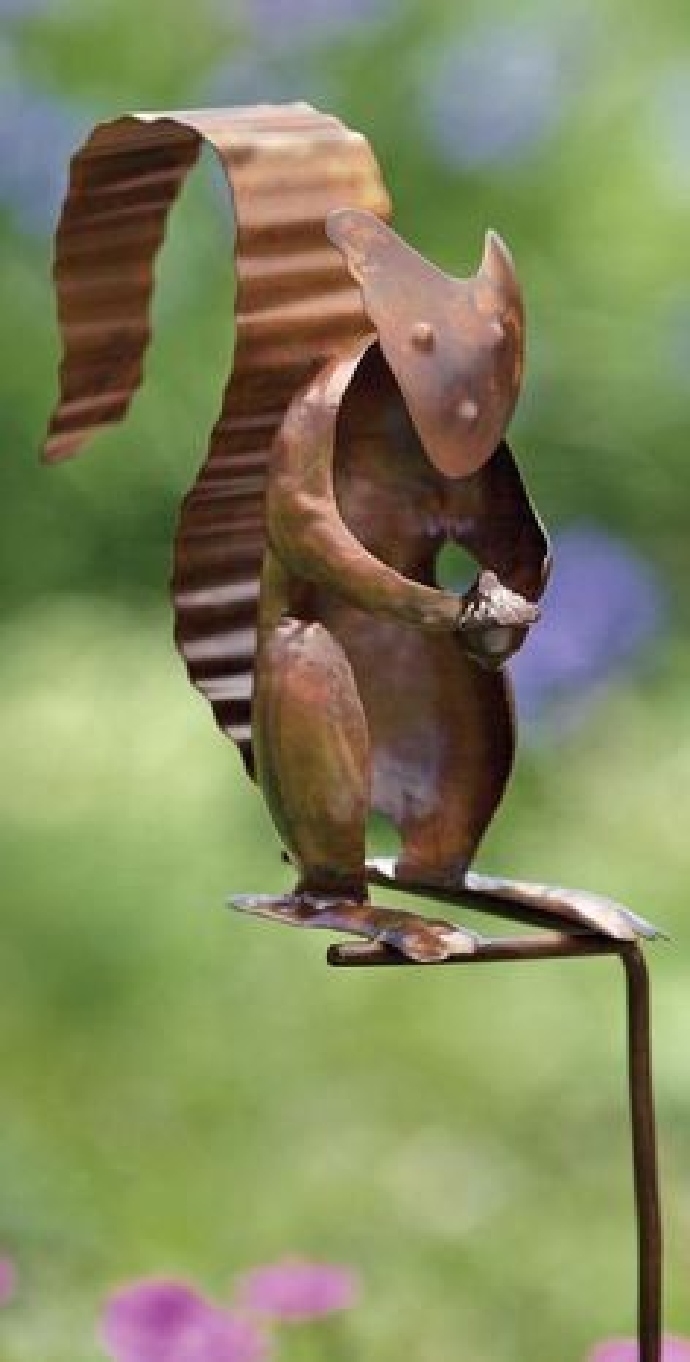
- Estimate the camera's range to the metal squirrel sculpture. Measure in m. Reply in plain English.
- The camera is separated from the metal squirrel sculpture by 1.036 meters.
- How long is the metal squirrel sculpture in reality? Measure in m. Reply in plain English.
- Judging from the image, the metal squirrel sculpture is about 0.230 meters long.
